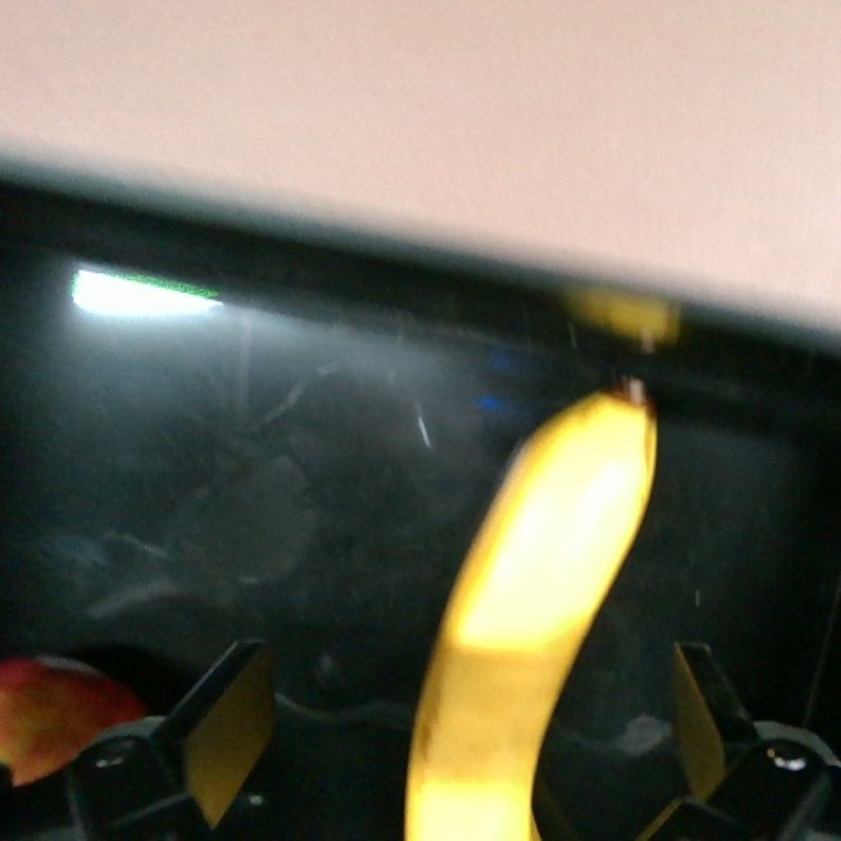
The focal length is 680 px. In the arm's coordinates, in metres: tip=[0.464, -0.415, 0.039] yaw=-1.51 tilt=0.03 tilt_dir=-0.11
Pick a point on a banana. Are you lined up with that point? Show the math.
Banana: at (554, 538)
Spot straight below the gripper: (474, 676)
Error right in the picture ≈ 0.021 m
Error up in the picture ≈ 0.035 m
Picture right, in the arm's axes = (cos(yaw), sin(yaw)) = (cos(-1.51), sin(-1.51)) = (0.061, -0.998)
Picture up, in the arm's axes = (-sin(yaw), cos(yaw)) = (0.998, 0.061)
Move = error right * picture right + error up * picture up = 0.021 * (0.061, -0.998) + 0.035 * (0.998, 0.061) = (0.036, -0.019) m
Goal = tip + move = (0.464, -0.415) + (0.036, -0.019) = (0.500, -0.434) m
Distance to move = sqrt(0.036^2 + (-0.019)^2) = 0.041 m
Lined up (within 0.02 m)? 0.041 >= 0.02, so no
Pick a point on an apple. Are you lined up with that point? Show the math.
Apple: at (25, 713)
Spot straight below the gripper: (474, 676)
Error right in the picture ≈ -0.113 m
Error up in the picture ≈ -0.008 m
Picture right, in the arm's axes = (cos(yaw), sin(yaw)) = (cos(-1.51), sin(-1.51)) = (0.061, -0.998)
Picture up, in the arm's axes = (-sin(yaw), cos(yaw)) = (0.998, 0.061)
Move = error right * picture right + error up * picture up = -0.113 * (0.061, -0.998) + (-0.008) * (0.998, 0.061) = (-0.015, 0.112) m
Goal = tip + move = (0.464, -0.415) + (-0.015, 0.112) = (0.449, -0.303) m
Distance to move = sqrt((-0.015)^2 + 0.112^2) = 0.113 m
Lined up (within 0.02 m)? 0.113 >= 0.02, so no
